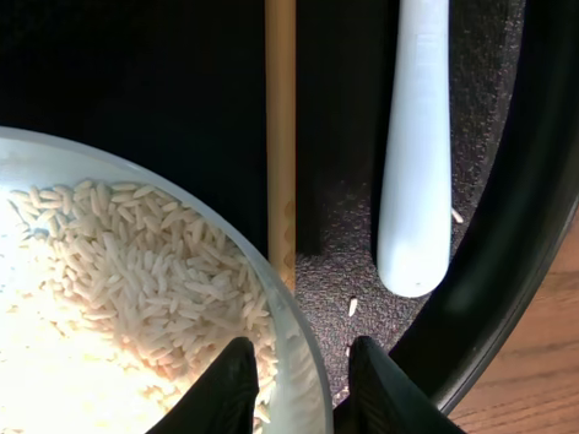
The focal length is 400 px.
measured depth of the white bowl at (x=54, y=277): 0.105 meters
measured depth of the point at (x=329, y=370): 0.129 meters
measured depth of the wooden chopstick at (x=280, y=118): 0.105 meters
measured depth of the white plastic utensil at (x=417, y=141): 0.104 meters
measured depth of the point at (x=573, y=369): 0.142 meters
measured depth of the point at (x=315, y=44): 0.103 meters
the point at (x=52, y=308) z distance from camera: 0.106 meters
